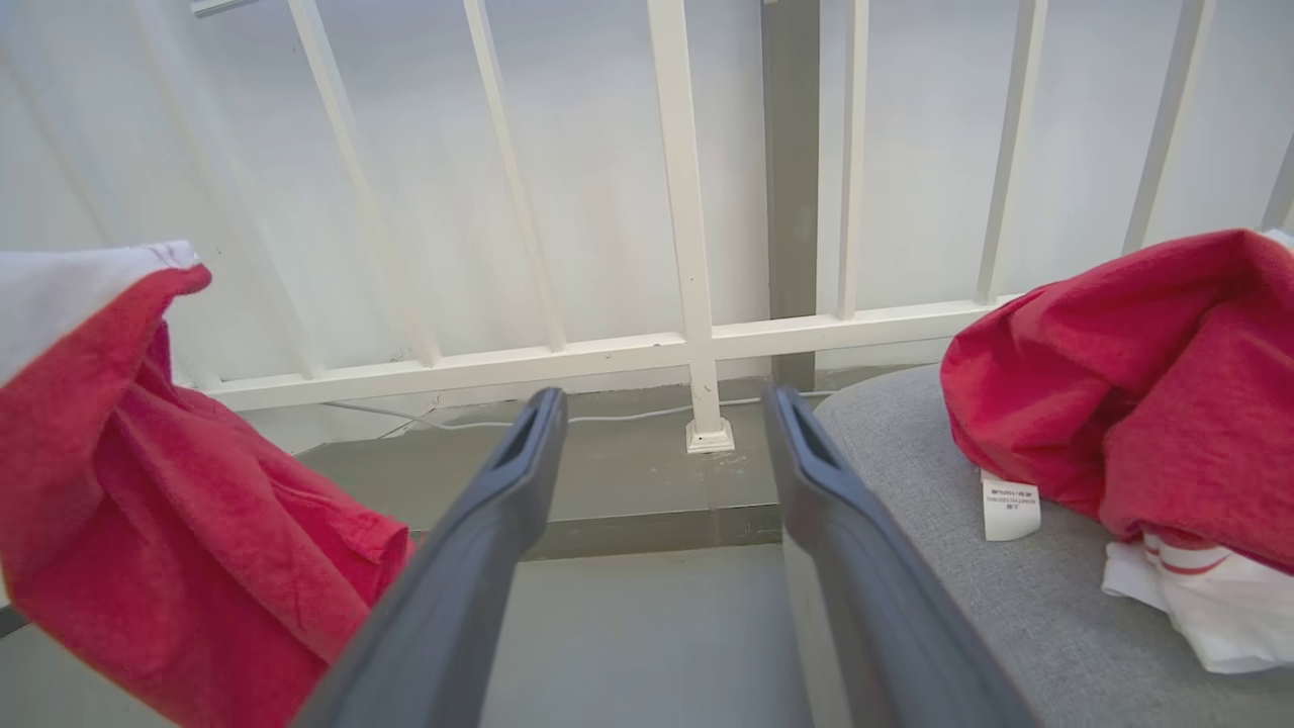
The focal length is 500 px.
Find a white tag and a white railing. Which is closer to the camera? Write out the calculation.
White tag: pixel (1013, 512), depth: about 24.6 cm
White railing: pixel (703, 345), depth: about 70.2 cm
Comparison: 24.6 < 70.2
Closer: white tag
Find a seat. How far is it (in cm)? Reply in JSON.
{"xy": [1094, 655], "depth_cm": 19.3}
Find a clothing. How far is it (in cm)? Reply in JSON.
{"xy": [199, 562], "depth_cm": 18.6}
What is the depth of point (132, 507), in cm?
16.8
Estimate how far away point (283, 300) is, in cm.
70.1
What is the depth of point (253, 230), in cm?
65.8
